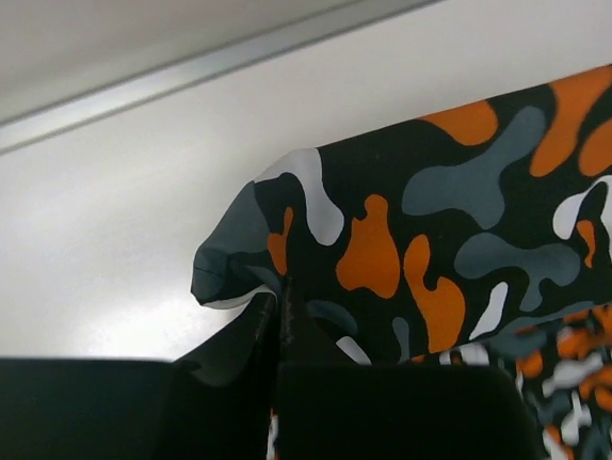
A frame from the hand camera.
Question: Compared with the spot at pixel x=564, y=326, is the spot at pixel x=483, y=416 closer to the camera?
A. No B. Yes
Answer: B

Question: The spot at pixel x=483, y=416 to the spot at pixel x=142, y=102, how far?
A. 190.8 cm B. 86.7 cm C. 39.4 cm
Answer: C

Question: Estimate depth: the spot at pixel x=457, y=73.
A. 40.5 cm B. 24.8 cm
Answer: A

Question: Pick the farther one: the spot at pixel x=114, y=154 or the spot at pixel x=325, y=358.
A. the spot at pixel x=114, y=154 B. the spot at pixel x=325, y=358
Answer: A

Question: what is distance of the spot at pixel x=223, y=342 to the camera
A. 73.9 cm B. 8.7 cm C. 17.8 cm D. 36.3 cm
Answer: B

